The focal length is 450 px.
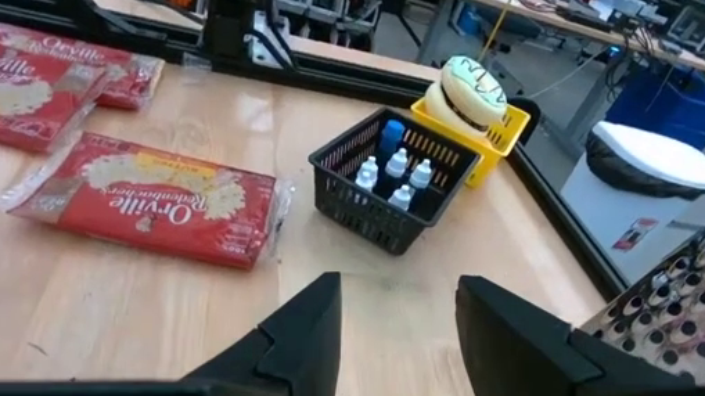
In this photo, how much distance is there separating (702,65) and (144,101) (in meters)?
3.015

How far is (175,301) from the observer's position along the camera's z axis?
0.920ft

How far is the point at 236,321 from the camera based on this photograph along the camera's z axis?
28.0 cm

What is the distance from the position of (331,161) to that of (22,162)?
236 mm

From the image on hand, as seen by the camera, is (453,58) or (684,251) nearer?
(684,251)

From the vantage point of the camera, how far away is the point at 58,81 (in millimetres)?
392

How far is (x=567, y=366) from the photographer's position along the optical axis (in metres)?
0.061

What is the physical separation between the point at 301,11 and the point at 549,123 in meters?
1.967

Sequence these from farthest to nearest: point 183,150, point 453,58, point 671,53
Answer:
point 671,53
point 453,58
point 183,150

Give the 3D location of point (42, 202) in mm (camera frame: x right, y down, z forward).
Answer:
(-204, 3, 293)

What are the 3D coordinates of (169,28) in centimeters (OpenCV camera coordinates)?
(-22.4, -20.8, 55.4)

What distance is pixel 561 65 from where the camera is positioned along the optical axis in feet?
13.095

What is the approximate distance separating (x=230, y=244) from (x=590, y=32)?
243.0 centimetres

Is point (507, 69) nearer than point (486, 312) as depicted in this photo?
No

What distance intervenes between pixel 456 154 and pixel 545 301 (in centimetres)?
16.4

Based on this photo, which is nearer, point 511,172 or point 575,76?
point 511,172

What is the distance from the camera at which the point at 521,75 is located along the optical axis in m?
3.632

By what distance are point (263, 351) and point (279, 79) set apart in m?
0.529

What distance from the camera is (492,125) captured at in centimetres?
47.8

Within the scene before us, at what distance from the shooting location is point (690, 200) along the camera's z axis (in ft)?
4.988

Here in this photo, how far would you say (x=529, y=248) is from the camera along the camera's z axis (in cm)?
43.7

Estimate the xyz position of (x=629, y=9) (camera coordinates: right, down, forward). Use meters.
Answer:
(1.518, -1.036, 2.466)

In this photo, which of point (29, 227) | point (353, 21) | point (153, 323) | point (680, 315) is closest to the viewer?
point (680, 315)
